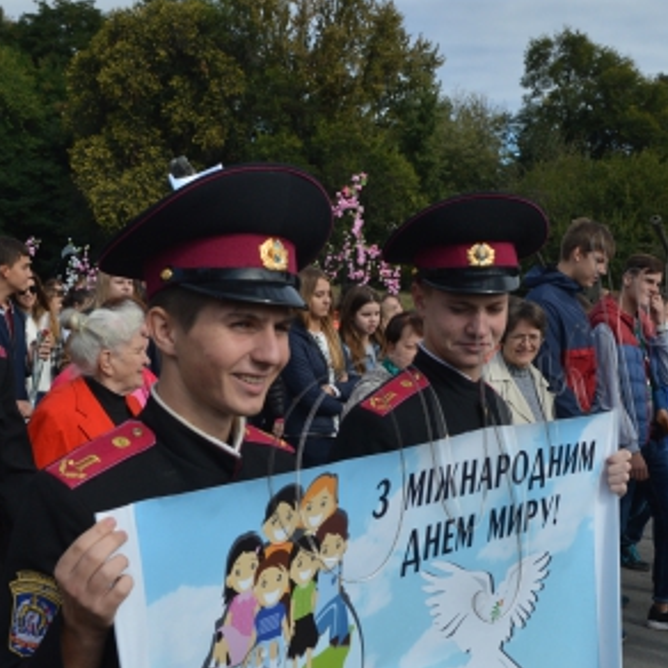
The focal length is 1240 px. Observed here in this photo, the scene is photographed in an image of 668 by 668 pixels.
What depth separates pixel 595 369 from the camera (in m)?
5.32

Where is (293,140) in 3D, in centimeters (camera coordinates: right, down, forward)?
(-141, -678, 4587)

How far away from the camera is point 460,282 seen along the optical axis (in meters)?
2.93

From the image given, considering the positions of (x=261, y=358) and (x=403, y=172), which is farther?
(x=403, y=172)

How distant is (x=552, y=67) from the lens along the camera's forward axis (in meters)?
57.4

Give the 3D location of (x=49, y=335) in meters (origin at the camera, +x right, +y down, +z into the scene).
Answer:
(-2.68, 0.02, 11.92)

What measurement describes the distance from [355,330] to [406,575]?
268 inches

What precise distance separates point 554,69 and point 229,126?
1754cm

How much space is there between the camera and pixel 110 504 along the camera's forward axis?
203 cm

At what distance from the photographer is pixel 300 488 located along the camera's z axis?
206cm

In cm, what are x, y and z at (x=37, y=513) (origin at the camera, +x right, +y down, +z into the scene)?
(-49, 29, 203)

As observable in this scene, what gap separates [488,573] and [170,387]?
89 centimetres

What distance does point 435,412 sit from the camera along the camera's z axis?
2.74 meters

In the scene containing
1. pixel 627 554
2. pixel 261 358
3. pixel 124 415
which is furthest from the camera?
pixel 627 554

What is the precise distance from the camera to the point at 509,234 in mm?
3003

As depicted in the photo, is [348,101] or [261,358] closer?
[261,358]

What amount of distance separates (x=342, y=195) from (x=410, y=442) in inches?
598

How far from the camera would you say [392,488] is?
2.31 meters

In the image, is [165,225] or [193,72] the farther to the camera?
[193,72]

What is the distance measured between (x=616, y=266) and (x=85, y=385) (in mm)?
32523

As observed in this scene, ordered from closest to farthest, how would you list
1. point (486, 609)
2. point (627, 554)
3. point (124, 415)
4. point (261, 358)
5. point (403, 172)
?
point (261, 358)
point (486, 609)
point (124, 415)
point (627, 554)
point (403, 172)

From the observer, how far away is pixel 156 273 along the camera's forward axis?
2116mm

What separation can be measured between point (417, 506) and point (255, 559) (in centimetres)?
53
